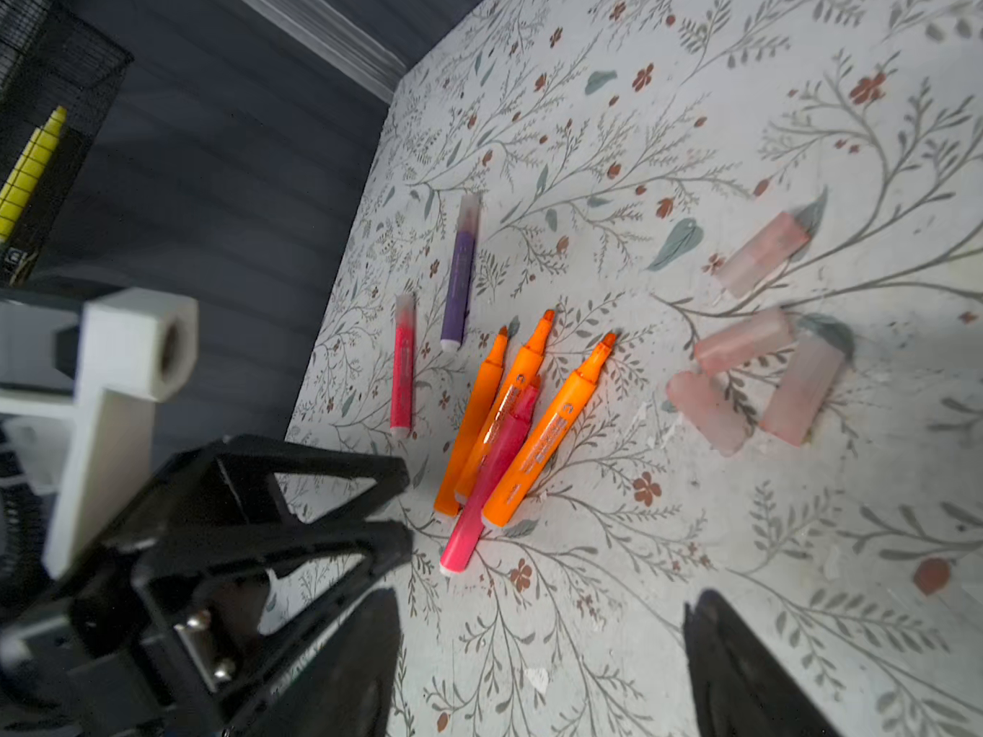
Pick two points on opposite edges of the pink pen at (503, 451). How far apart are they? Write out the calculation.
Real size: about 12.1 cm
Opposite edges: (447, 574), (539, 376)
Size in pixels = sqrt((539 - 447)^2 + (574 - 376)^2) = 218 px
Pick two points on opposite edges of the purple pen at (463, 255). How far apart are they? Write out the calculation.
Real size: about 13.8 cm
Opposite edges: (450, 351), (472, 192)
Size in pixels = sqrt((472 - 450)^2 + (351 - 192)^2) = 161 px
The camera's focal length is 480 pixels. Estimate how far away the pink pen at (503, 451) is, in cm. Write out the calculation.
Distance = focal length * real size / size in pixels = 480 * 12.1 / 218 = 26.6 cm
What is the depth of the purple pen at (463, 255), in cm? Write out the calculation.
Distance = focal length * real size / size in pixels = 480 * 13.8 / 161 = 41.1 cm
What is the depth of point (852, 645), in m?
0.148
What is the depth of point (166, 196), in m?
0.588
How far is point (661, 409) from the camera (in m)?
0.223
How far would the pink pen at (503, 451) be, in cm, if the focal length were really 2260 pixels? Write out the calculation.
Distance = focal length * real size / size in pixels = 2260 * 12.1 / 218 = 125.4 cm
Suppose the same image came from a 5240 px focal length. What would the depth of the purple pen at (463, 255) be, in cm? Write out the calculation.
Distance = focal length * real size / size in pixels = 5240 * 13.8 / 161 = 449.1 cm
